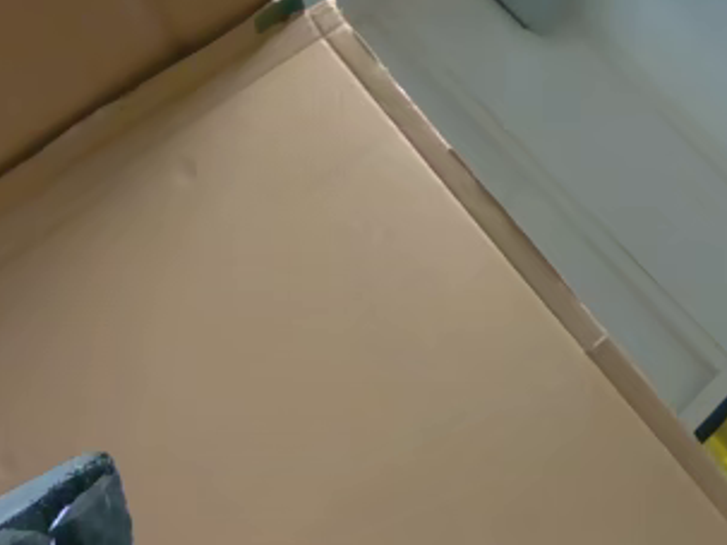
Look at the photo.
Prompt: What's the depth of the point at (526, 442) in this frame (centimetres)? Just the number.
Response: 81.8

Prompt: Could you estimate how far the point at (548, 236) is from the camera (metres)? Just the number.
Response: 2.584

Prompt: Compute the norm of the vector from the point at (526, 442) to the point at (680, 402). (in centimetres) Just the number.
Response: 182.3

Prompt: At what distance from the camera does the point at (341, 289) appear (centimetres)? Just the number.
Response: 86.4

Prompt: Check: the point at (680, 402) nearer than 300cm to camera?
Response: Yes

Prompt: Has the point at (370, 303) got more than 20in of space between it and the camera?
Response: Yes

